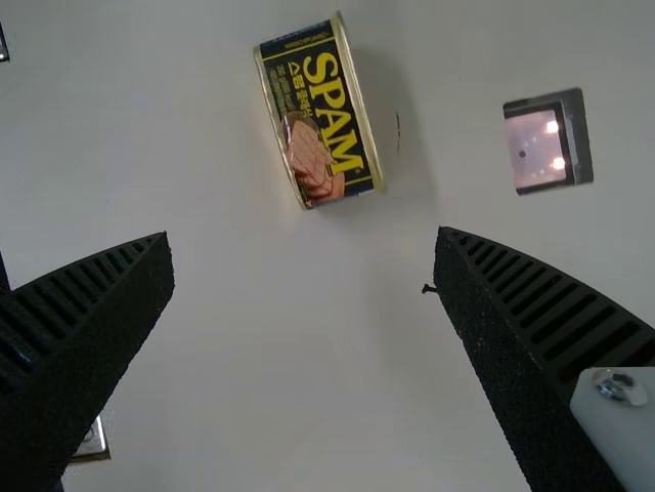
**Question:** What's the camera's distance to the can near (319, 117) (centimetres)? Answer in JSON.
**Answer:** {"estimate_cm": 21.6}

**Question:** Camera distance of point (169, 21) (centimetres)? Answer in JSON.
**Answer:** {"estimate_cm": 26.8}

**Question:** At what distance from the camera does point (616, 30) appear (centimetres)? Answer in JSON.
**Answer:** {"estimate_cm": 25.9}

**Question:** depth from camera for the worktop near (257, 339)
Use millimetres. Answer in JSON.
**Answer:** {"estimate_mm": 284}

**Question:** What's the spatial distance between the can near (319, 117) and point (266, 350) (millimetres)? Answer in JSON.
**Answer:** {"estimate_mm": 163}

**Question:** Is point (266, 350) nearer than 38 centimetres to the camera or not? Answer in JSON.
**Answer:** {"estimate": true}

